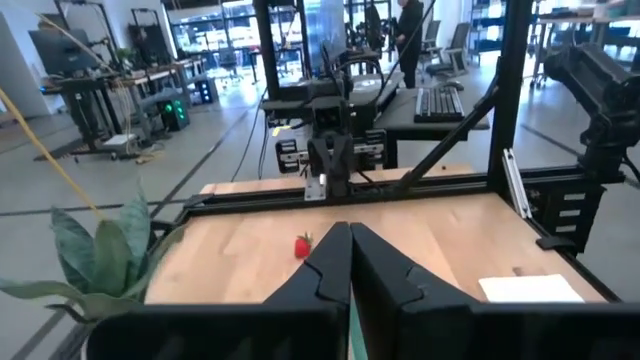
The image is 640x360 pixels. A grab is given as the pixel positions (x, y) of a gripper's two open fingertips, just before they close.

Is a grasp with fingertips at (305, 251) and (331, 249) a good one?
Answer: No

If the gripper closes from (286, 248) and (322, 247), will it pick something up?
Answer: Yes

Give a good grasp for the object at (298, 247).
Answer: [[289, 251], [318, 246]]

